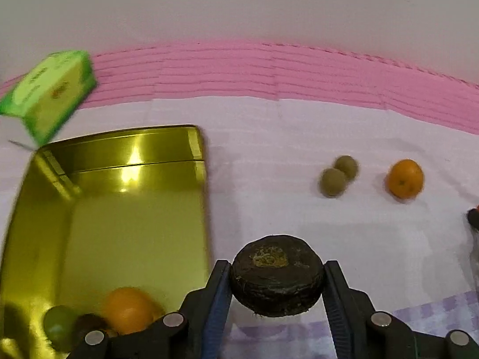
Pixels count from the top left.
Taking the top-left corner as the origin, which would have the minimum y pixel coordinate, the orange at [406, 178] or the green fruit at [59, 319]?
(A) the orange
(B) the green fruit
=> A
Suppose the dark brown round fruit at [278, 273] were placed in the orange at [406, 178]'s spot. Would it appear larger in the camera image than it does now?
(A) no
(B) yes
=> A
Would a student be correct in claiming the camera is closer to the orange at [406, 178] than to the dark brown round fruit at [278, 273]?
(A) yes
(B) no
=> B
